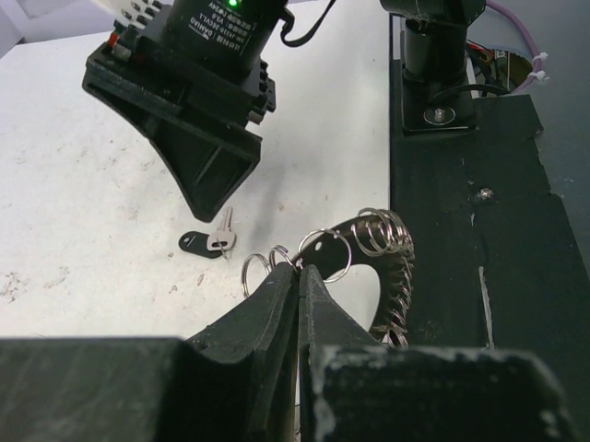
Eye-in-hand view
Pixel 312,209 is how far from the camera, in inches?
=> 14.2
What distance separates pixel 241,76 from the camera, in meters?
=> 0.240
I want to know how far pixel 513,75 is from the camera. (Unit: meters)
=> 0.421
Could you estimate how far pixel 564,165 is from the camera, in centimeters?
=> 33.0
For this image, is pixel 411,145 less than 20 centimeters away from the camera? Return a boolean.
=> False
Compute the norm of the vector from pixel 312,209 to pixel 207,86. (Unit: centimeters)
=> 16.4
